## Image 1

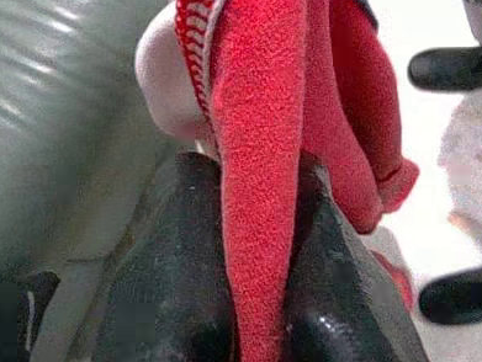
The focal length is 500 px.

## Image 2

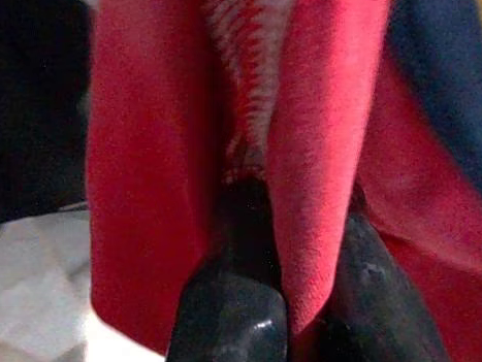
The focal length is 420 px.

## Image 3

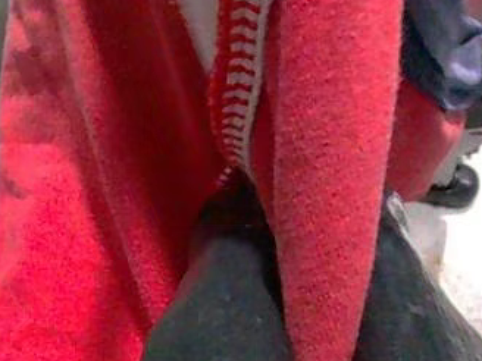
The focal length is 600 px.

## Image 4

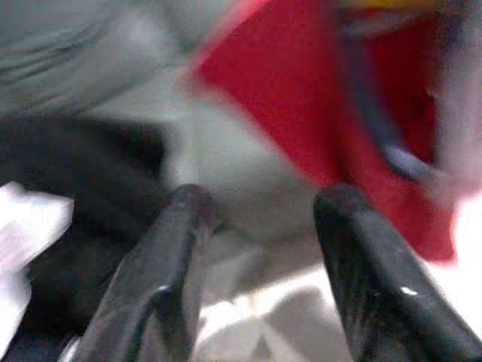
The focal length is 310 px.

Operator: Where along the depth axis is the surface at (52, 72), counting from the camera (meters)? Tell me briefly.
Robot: Looks like 0.833 m.
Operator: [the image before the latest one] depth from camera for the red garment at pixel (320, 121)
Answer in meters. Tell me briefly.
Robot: About 0.054 m.
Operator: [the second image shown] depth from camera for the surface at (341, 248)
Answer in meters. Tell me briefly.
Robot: The camera is 0.060 m from the surface at (341, 248).
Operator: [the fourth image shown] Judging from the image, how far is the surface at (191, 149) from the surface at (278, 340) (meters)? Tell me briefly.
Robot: Close to 0.490 m.
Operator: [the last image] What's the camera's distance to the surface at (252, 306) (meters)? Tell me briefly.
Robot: 0.766 m, roughly.
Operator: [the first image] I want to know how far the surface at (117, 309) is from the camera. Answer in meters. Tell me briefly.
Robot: Depth: 0.059 m.
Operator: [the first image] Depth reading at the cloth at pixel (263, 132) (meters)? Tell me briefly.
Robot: It's roughly 0.060 m from the lens.
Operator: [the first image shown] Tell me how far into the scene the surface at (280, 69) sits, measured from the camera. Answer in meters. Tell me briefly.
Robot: The camera is 0.060 m from the surface at (280, 69).
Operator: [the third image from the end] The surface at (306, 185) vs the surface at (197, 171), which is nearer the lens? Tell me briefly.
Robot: That would be the surface at (306, 185).
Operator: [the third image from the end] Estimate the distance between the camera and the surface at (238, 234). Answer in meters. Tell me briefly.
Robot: Its depth is about 0.061 m.
